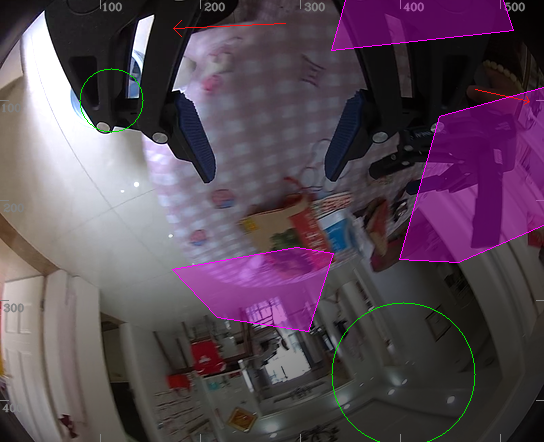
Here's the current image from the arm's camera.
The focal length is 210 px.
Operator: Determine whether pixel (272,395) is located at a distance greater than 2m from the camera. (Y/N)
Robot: Y
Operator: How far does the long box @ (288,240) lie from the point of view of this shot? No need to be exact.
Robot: Approximately 0.3m
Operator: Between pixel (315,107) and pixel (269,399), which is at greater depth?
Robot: Pixel (269,399)
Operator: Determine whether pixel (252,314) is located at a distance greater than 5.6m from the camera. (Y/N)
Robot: N
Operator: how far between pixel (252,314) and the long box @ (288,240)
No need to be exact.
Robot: Approximately 3.3m
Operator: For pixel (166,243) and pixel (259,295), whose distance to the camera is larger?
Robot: Pixel (259,295)
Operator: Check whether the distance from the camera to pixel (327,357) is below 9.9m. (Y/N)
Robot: Y
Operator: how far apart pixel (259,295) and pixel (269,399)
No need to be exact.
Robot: Approximately 3.4m
